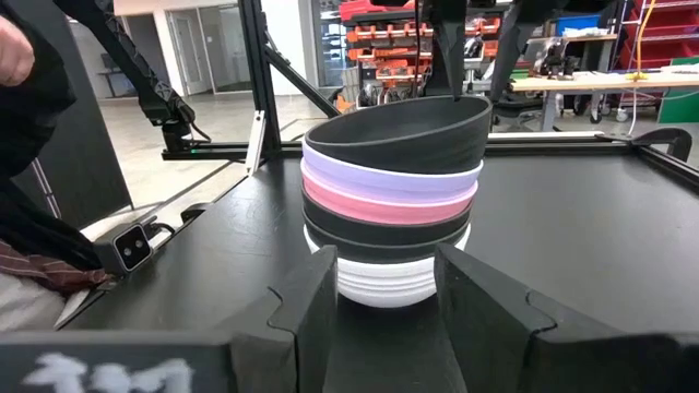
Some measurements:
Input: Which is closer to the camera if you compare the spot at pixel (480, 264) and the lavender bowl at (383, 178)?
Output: The spot at pixel (480, 264)
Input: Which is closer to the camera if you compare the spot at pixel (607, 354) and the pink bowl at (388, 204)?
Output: The spot at pixel (607, 354)
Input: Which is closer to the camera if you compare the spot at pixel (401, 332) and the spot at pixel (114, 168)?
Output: The spot at pixel (401, 332)
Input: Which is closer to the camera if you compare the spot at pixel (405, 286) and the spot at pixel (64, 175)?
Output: The spot at pixel (405, 286)
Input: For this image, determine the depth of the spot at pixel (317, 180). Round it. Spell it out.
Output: Ten inches
